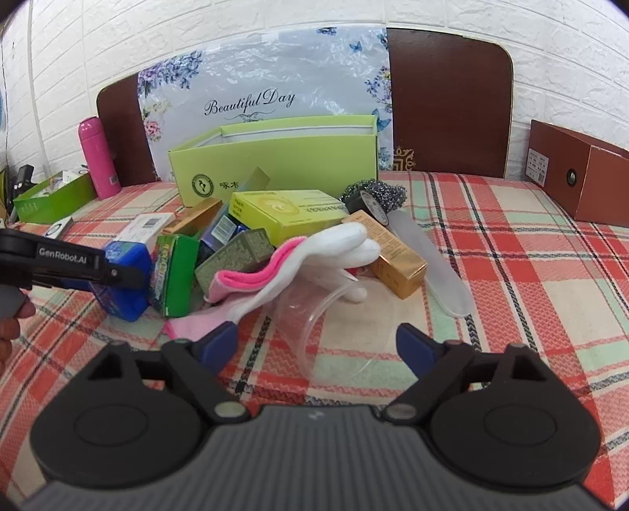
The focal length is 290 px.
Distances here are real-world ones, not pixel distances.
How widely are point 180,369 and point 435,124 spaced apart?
18.80 inches

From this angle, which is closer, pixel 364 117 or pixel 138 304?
pixel 138 304

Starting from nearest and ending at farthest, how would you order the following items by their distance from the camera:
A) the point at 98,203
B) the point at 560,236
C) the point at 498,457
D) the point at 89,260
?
the point at 498,457 < the point at 89,260 < the point at 560,236 < the point at 98,203

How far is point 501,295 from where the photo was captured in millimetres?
213

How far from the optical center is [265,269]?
0.177m

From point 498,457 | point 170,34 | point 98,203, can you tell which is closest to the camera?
point 498,457

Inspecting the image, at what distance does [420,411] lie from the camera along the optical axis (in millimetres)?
55

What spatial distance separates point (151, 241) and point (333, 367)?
0.853 ft

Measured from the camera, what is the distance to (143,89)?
44.8cm

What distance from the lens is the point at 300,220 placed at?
0.229 m

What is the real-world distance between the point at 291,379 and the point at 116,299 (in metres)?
0.157

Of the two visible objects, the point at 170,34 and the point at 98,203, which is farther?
the point at 98,203

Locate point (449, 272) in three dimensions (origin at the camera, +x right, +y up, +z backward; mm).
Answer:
(113, -16, -228)

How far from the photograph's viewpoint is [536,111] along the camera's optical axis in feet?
1.195

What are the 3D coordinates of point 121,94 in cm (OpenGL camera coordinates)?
(-42.3, 35.0, -46.4)

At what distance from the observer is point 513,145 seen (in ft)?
1.351

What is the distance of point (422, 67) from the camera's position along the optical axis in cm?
36.4

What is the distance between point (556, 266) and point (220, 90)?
555 mm

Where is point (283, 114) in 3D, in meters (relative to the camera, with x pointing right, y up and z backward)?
(-0.052, 0.234, -0.448)

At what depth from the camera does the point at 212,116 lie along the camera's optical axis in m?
0.468

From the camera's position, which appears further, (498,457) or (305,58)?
(305,58)

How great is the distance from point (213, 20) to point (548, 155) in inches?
24.37

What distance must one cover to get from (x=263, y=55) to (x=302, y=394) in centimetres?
47.9
